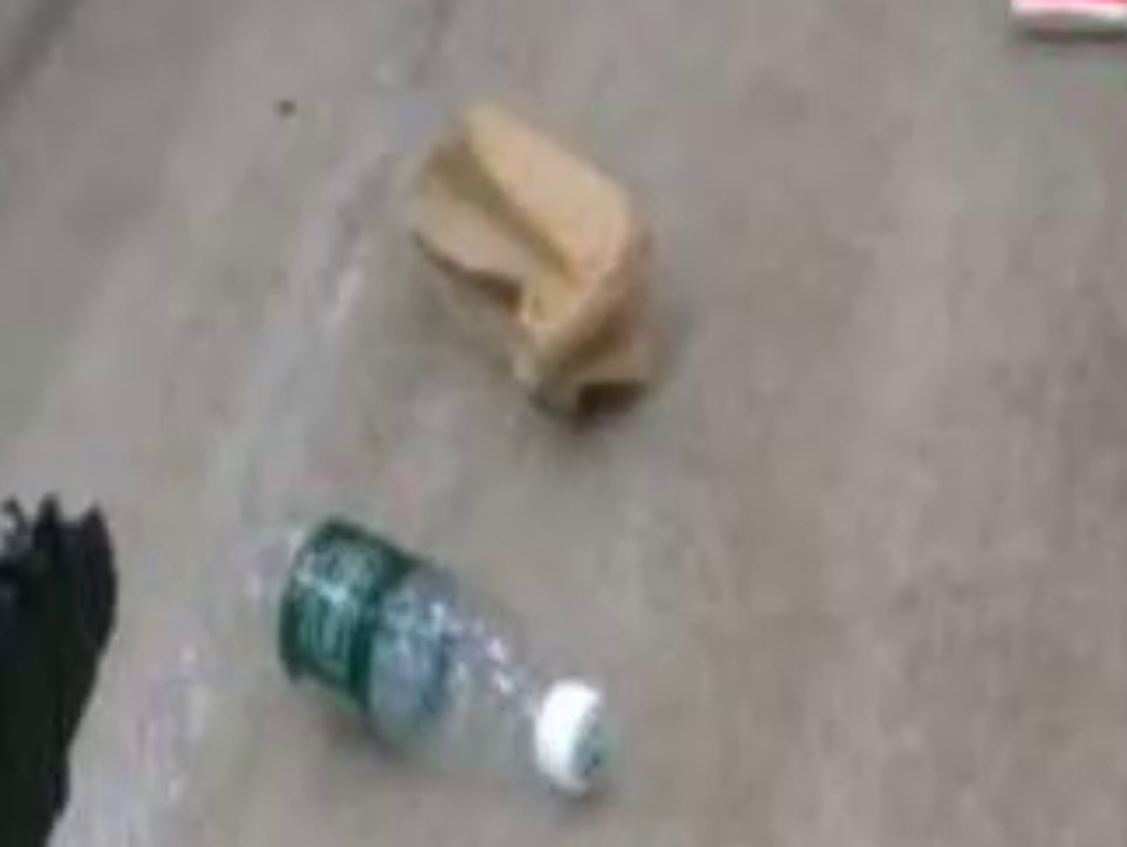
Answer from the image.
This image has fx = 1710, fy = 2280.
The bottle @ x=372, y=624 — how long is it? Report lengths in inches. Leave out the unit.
6.1
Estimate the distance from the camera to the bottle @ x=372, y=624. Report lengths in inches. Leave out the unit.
27.9
